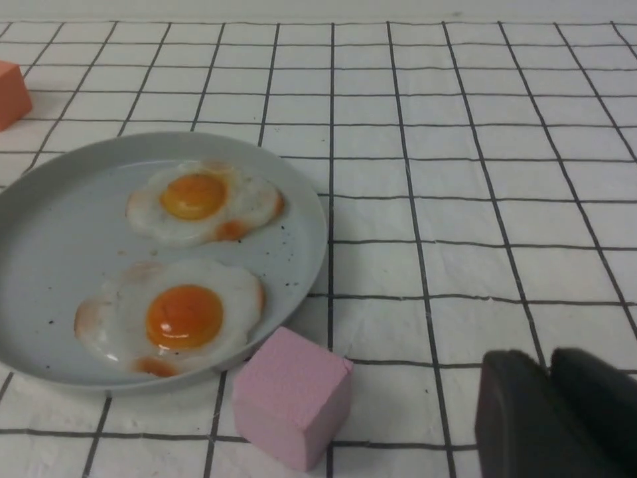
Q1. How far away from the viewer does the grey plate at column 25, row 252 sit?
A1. Roughly 319mm from the viewpoint.

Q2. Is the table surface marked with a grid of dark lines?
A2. Yes, dark lines form a grid across the white surface.

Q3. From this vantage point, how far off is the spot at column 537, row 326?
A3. The depth is 287mm.

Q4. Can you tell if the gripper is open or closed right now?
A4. The dark fingers at the bottom right look close together, but too little of the gripper is in view to be sure whether it is open or closed.

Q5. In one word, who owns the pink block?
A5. Unknown

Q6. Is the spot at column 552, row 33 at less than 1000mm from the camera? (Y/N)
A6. Y

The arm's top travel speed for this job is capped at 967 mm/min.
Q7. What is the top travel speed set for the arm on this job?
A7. The arm's top travel speed is set to 967 mm/min.

